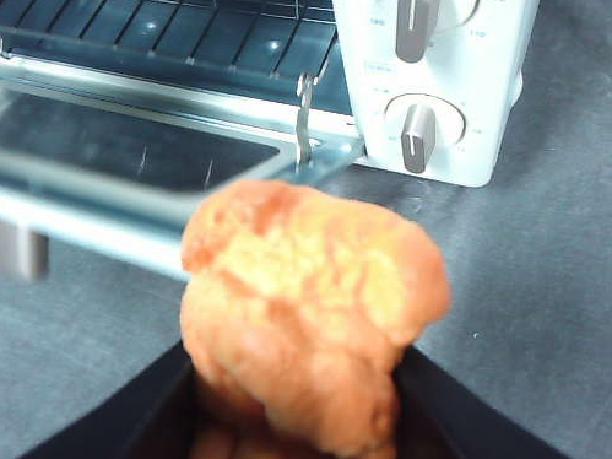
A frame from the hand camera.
depth at the bread at (310, 311) (millimetres): 88
nearer item, pixel (548, 384) vs pixel (431, 316): pixel (431, 316)
3D distance between pixel (303, 87) and the bread at (310, 311) (millimetres): 216
distance from camera to pixel (309, 424) (millimetres): 83
depth of pixel (118, 454) (millimetres): 74
estimated 3D distance, pixel (309, 424) to pixel (72, 12) (millimetres): 419
